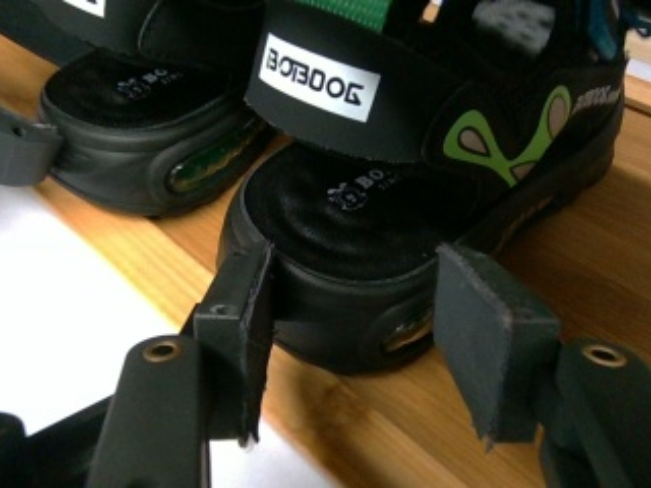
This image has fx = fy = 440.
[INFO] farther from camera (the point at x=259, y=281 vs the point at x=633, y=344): the point at x=633, y=344
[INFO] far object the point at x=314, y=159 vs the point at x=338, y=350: the point at x=314, y=159
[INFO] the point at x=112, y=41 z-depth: 11.7 cm
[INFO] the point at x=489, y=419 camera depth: 7.3 cm
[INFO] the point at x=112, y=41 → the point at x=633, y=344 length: 17.3 cm
